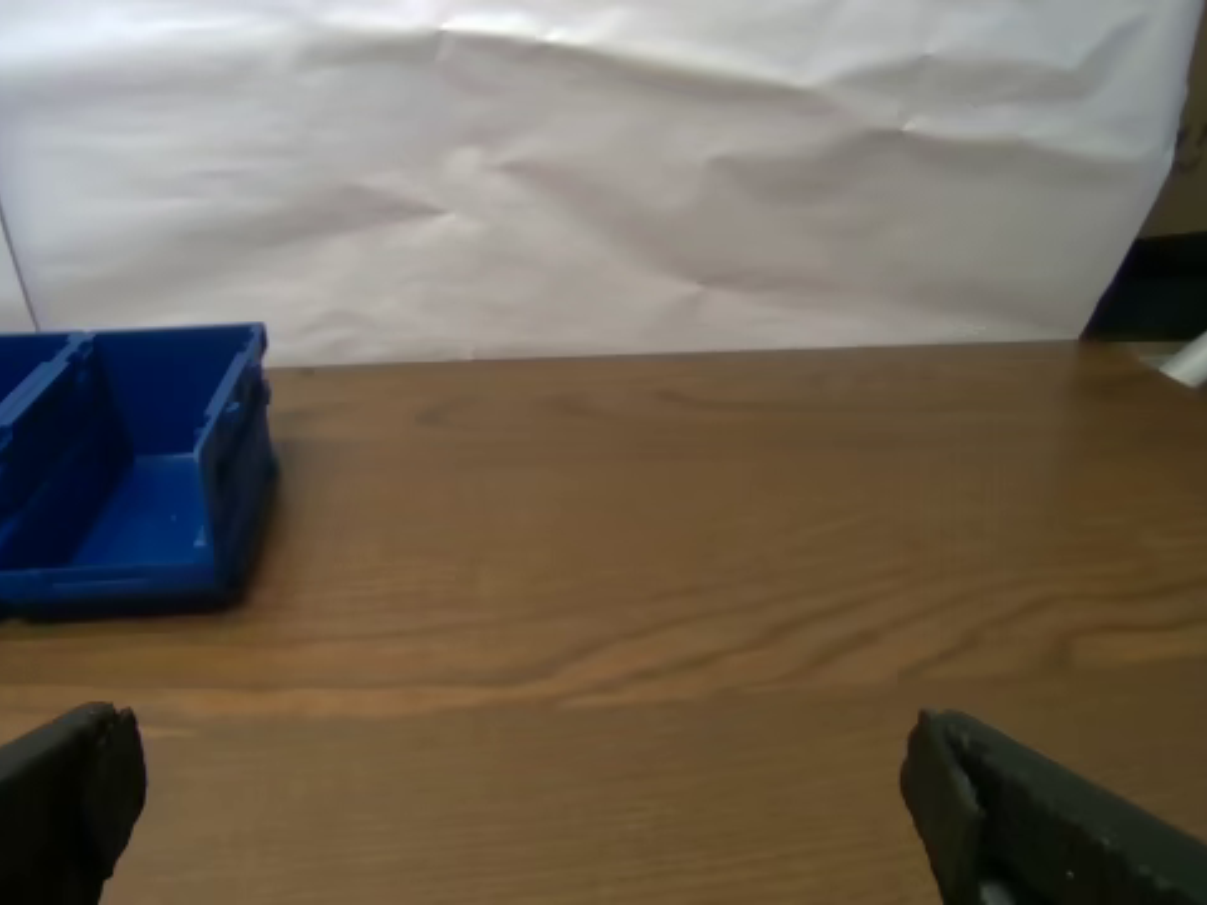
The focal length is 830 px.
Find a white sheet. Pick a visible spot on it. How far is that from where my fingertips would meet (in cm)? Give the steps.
Where the fingertips would meet: pixel (533, 713), depth ≈ 9.9 cm
White sheet: pixel (562, 152), depth ≈ 53.2 cm
Ahead = object depth − fingertip depth = 53.2 − 9.9 = 43.3 cm
Right of the fingertips ≈ 2.0 cm
Down from the fingertips ≈ -23.0 cm
Total distance = √(ahead² + right² + down²) = √(43.3² + 2.0² + (-23.0)²) = 49.1 cm
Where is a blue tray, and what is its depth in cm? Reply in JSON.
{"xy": [8, 478], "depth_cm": 35.1}
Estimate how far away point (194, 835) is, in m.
0.272
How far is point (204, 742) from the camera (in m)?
0.306
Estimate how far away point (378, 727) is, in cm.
31.3
